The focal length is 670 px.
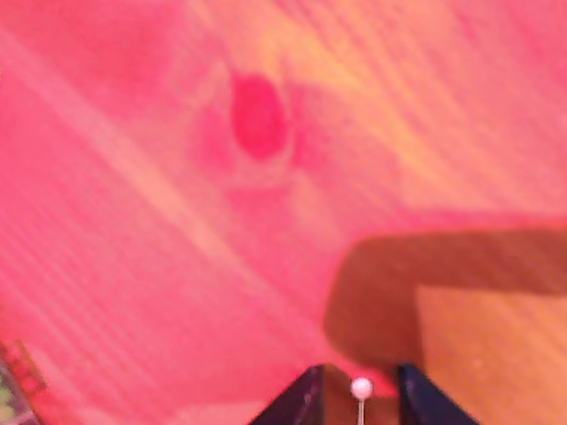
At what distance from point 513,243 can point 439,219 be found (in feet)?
0.048

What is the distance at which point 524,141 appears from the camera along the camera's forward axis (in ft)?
0.400

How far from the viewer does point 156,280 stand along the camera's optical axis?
0.464 feet

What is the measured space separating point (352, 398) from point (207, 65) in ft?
0.236

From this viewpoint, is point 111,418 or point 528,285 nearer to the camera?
point 528,285

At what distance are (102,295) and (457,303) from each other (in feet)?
0.240

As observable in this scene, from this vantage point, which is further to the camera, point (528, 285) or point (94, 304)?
point (94, 304)

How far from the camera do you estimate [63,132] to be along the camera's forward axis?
14.4 centimetres

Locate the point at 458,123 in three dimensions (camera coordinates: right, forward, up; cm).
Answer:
(3.3, 12.4, 1.7)

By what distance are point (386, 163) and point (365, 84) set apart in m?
0.015

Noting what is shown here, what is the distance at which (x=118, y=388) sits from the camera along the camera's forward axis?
0.145m

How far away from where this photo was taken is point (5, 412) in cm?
14.1

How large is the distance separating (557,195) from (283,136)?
5.3 cm

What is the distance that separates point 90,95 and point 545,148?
90 mm

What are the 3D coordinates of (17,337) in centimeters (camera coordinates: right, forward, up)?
(-5.7, 15.0, -2.7)

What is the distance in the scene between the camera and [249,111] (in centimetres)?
13.4

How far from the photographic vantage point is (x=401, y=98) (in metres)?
0.127

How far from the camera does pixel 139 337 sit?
0.143m

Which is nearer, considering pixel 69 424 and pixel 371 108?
pixel 371 108

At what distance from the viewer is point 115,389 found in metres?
0.145

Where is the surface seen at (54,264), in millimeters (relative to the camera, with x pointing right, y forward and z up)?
(-48, 147, -11)
